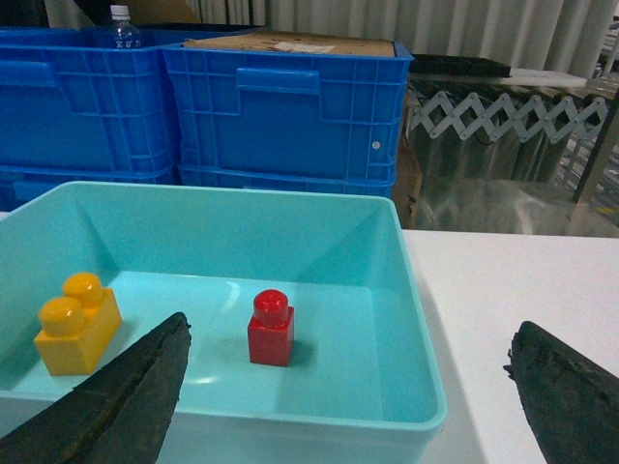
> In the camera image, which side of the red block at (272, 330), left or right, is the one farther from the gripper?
left
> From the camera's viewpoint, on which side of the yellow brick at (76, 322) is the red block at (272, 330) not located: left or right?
left
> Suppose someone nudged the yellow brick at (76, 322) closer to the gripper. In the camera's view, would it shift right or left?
right
